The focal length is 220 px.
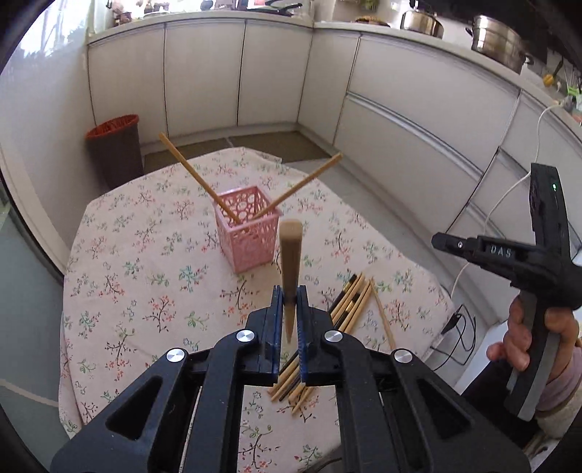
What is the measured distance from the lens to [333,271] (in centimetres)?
36.1

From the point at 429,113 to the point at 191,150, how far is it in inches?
44.60

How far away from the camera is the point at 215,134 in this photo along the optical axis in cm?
114.8

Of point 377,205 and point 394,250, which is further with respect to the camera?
point 377,205

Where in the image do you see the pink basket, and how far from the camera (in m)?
(247, 233), 0.275 m

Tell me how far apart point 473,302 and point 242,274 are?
87.1 cm

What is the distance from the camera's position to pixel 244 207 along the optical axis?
0.332 m

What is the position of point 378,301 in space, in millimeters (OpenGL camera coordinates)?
(140, -101, -331)

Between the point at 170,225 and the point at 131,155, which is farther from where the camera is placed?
the point at 131,155

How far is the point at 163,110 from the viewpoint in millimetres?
866

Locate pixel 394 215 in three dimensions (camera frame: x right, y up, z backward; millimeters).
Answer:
(465, 102, -935)

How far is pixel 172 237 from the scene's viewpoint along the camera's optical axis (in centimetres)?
35.8

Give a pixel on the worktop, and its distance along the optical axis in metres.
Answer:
[145, 255], 0.323 metres

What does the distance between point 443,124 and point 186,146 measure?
4.069 ft

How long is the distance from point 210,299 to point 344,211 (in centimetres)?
32.1

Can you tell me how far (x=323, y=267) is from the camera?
0.364m

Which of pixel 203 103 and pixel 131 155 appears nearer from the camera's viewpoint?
pixel 131 155

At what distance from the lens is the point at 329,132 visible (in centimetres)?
111.3

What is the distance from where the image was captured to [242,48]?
32.07 inches
